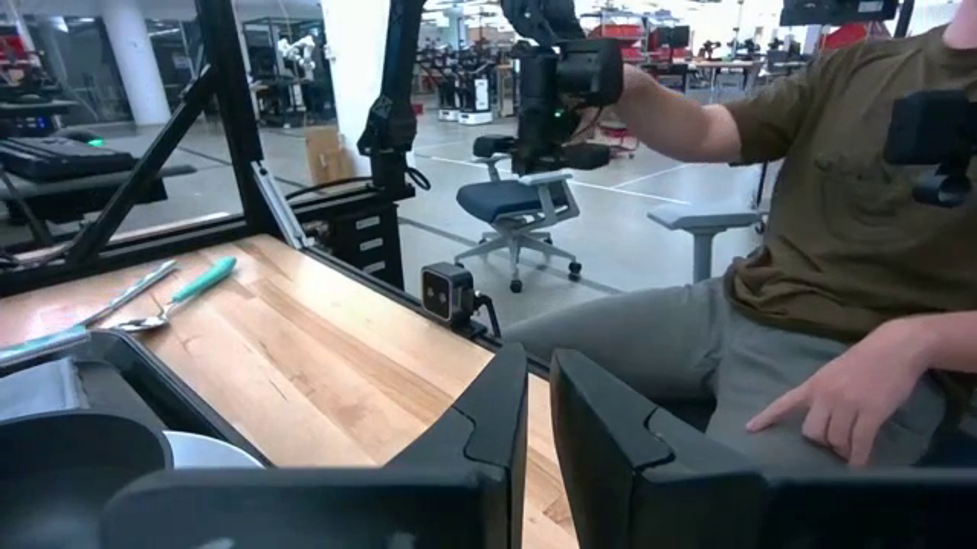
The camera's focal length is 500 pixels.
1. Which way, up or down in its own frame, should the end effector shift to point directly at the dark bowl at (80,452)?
Move down.
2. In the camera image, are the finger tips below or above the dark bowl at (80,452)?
The finger tips appear above the dark bowl at (80,452) in the camera image.
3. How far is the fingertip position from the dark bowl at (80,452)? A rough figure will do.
Estimated at 25 centimeters.
